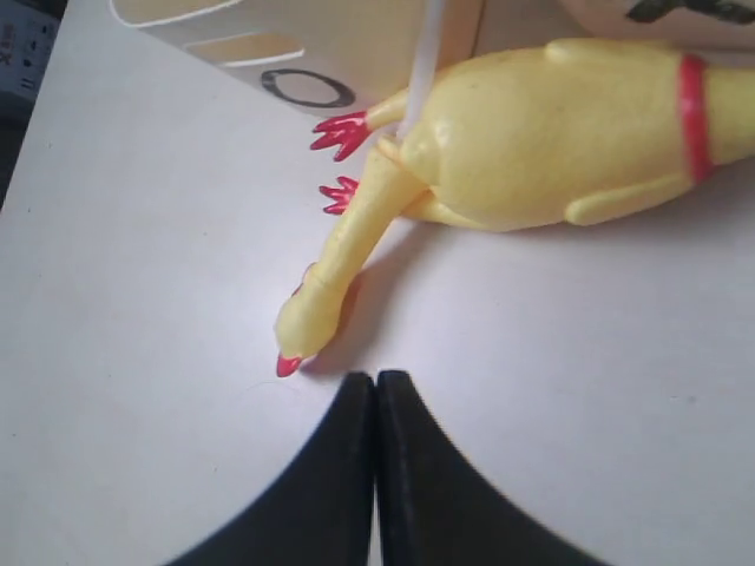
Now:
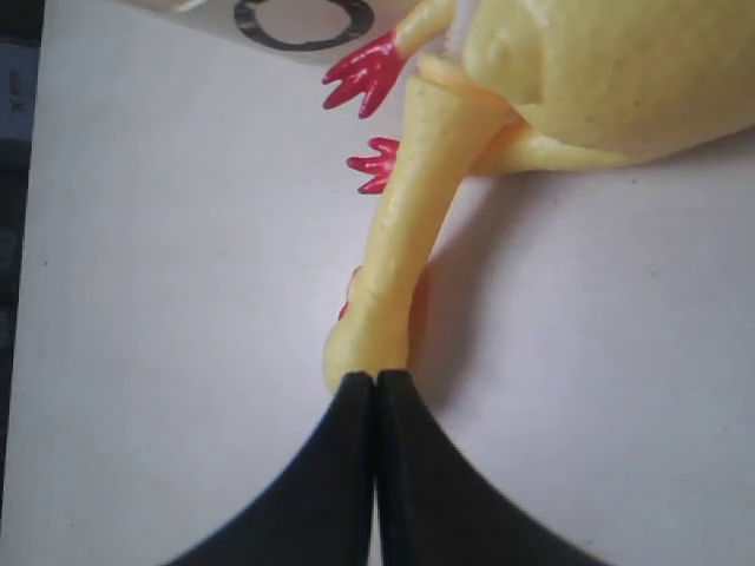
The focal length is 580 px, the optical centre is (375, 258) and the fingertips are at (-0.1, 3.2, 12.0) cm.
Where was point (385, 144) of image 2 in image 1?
[348, 182]
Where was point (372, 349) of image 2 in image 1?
[315, 319]
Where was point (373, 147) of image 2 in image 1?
[339, 183]
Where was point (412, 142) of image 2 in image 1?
[365, 187]
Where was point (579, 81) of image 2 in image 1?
[458, 182]
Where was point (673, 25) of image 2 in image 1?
[504, 165]
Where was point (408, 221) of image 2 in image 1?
[355, 237]
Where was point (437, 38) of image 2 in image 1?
[394, 123]
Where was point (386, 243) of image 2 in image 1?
[337, 249]
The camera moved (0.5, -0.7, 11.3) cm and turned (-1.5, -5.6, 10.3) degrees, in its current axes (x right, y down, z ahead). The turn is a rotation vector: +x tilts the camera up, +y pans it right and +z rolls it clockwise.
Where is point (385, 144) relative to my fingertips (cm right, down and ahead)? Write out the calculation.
In image 1: (348, 182)
Lens distortion: small
Corrected for the turn = (348, 182) rotated by (1.5, 5.6, -10.3) degrees = (390, 168)
Shift in y = 168 - 144 = 24 px
Pixels from centre = 168 - 258 = -90 px
Depth = (focal length * move down - pixels from centre * move ahead) / shift = (580 * (-0.7) - (-90) * 11.3) / 24 = (-406 - (-1017)) / 24 = 611 / 24 = 25.5 cm
Right of the camera = (x - centre x) * depth / focal length = (385 - 375) * 25.5 / 580 = 0.4 cm
Down from the camera = (y - centre y) * depth / focal length = (144 - 258) * 25.5 / 580 = -5.0 cm
From the fingertips = (right, down, depth) - fingertips = (0.4, -5.0, 25.5) - (-0.1, 3.2, 12.0) = (0.5, -8.2, 13.5) cm
Would the fingertips close on that exact spot? no
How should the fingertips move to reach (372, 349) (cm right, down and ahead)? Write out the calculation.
In image 1: (315, 319)
Lens distortion: small
Corrected for the turn = (315, 319) rotated by (1.5, 5.6, -10.3) degrees = (382, 308)
Shift in y = 308 - 349 = -41 px
Pixels from centre = 308 - 258 = 50 px
Depth = (focal length * move down - pixels from centre * move ahead) / shift = (580 * (-0.7) - 50 * 11.3) / (-41) = (-406 - 565) / (-41) = -971 / (-41) = 23.7 cm
Right of the camera = (x - centre x) * depth / focal length = (372 - 375) * 23.7 / 580 = -0.1 cm
Down from the camera = (y - centre y) * depth / focal length = (349 - 258) * 23.7 / 580 = 3.7 cm
From the fingertips = (right, down, depth) - fingertips = (-0.1, 3.7, 23.7) - (-0.1, 3.2, 12.0) = (0.0, 0.5, 11.7) cm
Would the fingertips close on that exact spot? no
